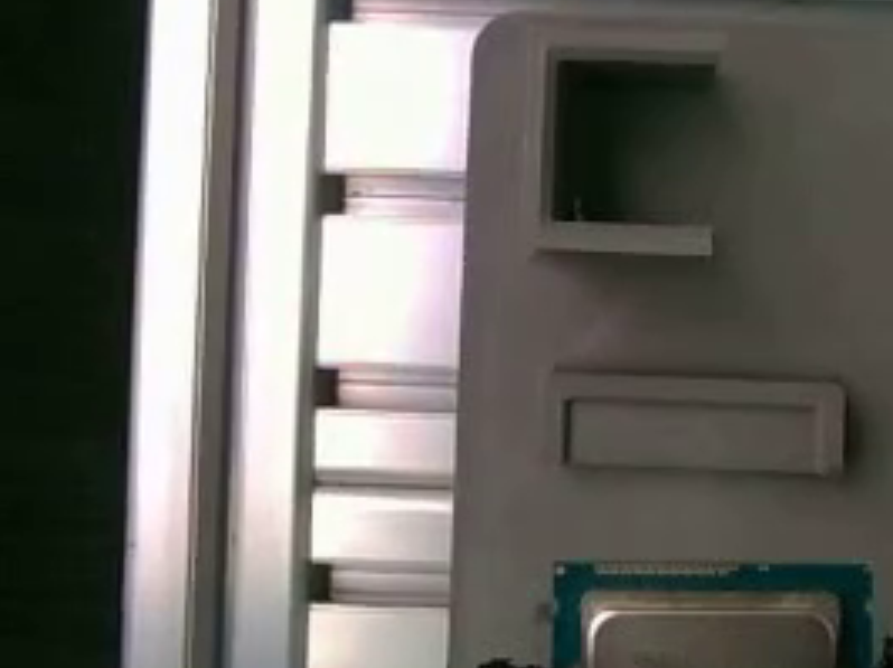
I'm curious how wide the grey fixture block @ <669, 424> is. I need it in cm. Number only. 1.8
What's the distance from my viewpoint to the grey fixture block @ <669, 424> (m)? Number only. 0.257
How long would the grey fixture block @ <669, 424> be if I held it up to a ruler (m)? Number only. 0.055
